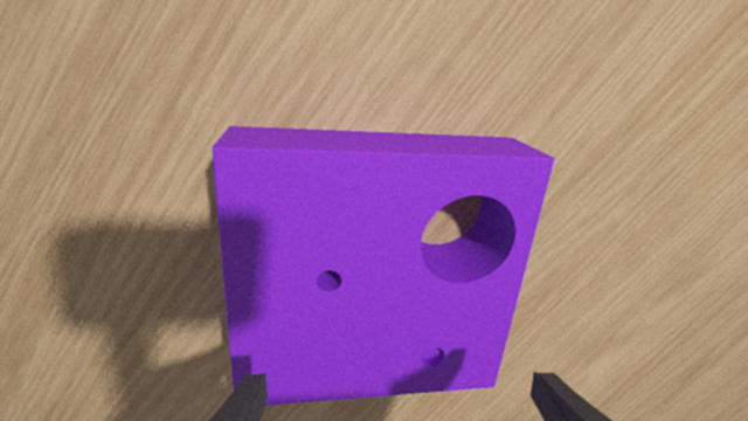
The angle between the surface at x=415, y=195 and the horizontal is 0°.
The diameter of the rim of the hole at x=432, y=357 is 0.009m.
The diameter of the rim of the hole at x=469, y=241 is 0.032m.
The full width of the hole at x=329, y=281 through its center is 0.008m.
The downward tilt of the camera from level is 65°.
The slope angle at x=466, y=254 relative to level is 90°.
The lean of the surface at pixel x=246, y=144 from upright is 2°.
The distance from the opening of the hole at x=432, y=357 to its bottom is 0.003m.
